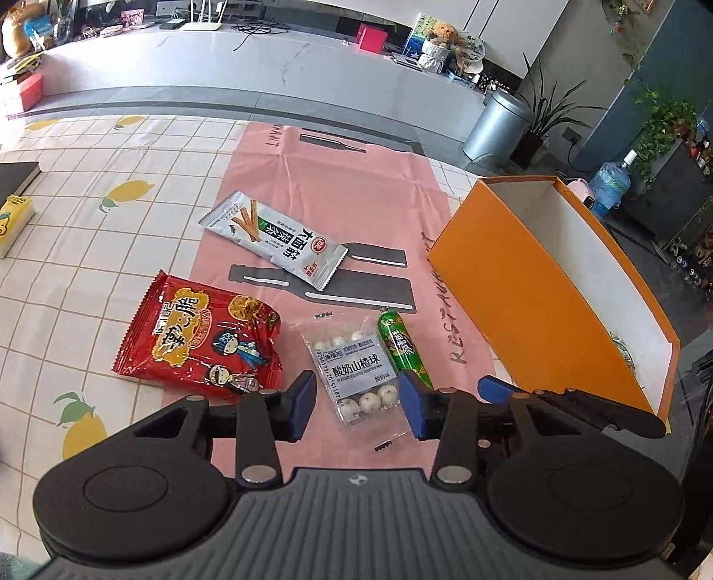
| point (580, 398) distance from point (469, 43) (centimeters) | 190.6 |
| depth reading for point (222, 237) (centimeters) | 30.0 |
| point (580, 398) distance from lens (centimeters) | 17.8 |
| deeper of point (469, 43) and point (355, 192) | point (469, 43) |
